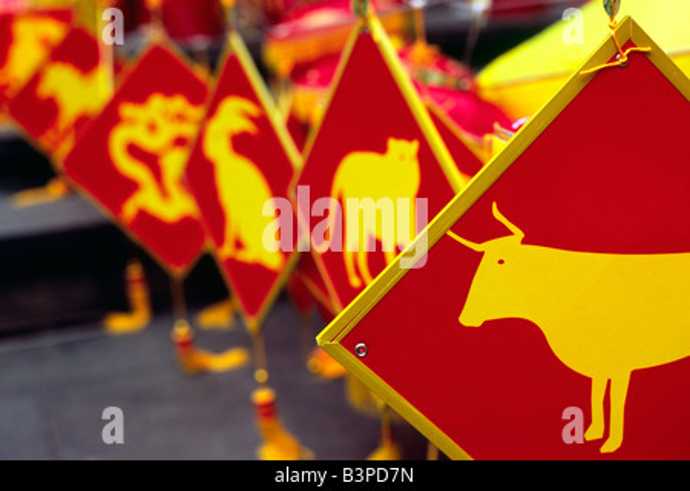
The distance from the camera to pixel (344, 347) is 1.2 meters.
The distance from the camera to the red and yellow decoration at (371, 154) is 1.4 meters.
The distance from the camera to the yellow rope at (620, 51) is 1.2 meters.
